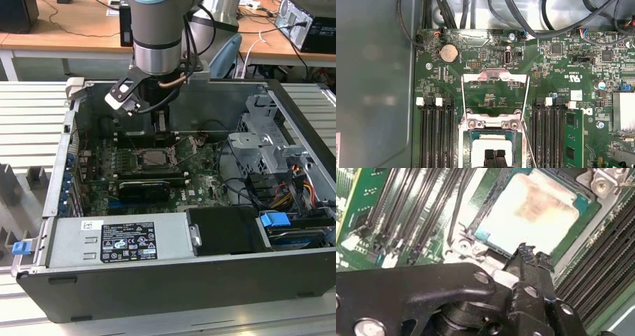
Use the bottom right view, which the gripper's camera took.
To grasp the cpu at x=527, y=215, the gripper must open about 4.3 centimetres.
